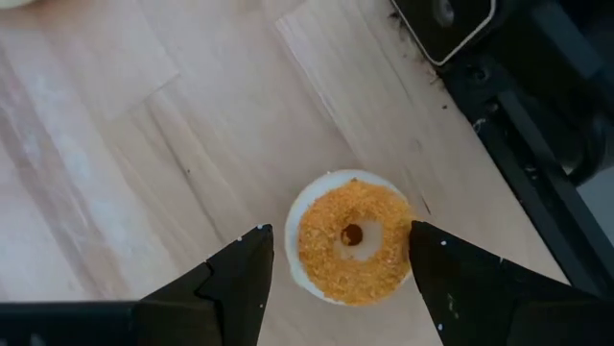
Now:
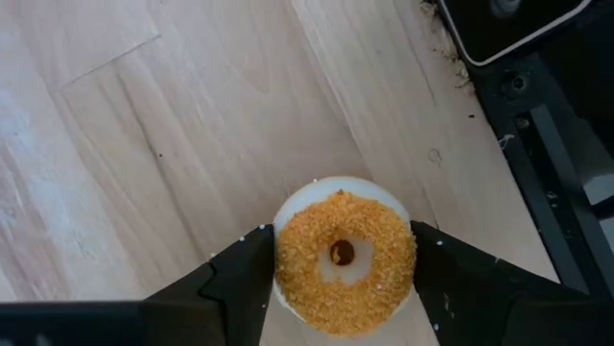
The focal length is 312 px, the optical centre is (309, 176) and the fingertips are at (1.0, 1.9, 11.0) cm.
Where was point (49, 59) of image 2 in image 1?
[96, 105]
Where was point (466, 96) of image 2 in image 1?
[437, 91]
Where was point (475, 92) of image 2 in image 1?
[445, 86]
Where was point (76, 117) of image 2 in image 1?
[120, 149]
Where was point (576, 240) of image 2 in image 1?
[556, 209]
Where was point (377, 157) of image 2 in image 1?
[367, 152]
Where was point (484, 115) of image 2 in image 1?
[455, 105]
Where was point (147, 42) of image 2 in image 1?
[169, 82]
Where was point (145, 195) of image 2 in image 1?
[178, 204]
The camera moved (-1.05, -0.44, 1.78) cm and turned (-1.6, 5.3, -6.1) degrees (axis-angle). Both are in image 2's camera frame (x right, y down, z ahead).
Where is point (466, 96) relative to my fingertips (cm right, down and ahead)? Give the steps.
Same point in image 1: (437, 91)
Lens distortion: small
With the camera's turn undone = (437, 91) rotated by (1.6, -5.3, 6.1) degrees = (414, 97)
Parallax in x = 414 - 466 = -52 px
Pixels from centre = 414 - 309 = 105 px
Depth = (focal length · move right - pixels from centre · move ahead) / parallax = (312 · (-1.05) - 105 · 1.78) / (-52) = (-327.6 - 186.9) / (-52) = -514.5 / (-52) = 9.9 cm
Right of the camera = (x - centre x) · depth / focal length = (466 - 309) · 9.9 / 312 = 5.0 cm
Down from the camera = (y - centre y) · depth / focal length = (96 - 176) · 9.9 / 312 = -2.5 cm
Offset = (right, down, depth) - fingertips = (5.0, -2.5, 9.9) - (1.0, 1.9, 11.0) = (4.0, -4.4, -1.1) cm
If I closed now, would that point be between the fingertips? no
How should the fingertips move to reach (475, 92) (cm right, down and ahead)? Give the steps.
Same point in image 1: (445, 86)
Lens distortion: small
With the camera's turn undone = (445, 86) rotated by (1.6, -5.3, 6.1) degrees = (422, 93)
Parallax in x = 422 - 475 = -53 px
Pixels from centre = 422 - 309 = 113 px
Depth = (focal length · move right - pixels from centre · move ahead) / parallax = (312 · (-1.05) - 113 · 1.78) / (-53) = (-327.6 - 201.14) / (-53) = -528.74 / (-53) = 10.0 cm
Right of the camera = (x - centre x) · depth / focal length = (475 - 309) · 10.0 / 312 = 5.3 cm
Down from the camera = (y - centre y) · depth / focal length = (92 - 176) · 10.0 / 312 = -2.7 cm
Offset = (right, down, depth) - fingertips = (5.3, -2.7, 10.0) - (1.0, 1.9, 11.0) = (4.3, -4.6, -1.0) cm
If I closed now, would that point be between the fingertips? no
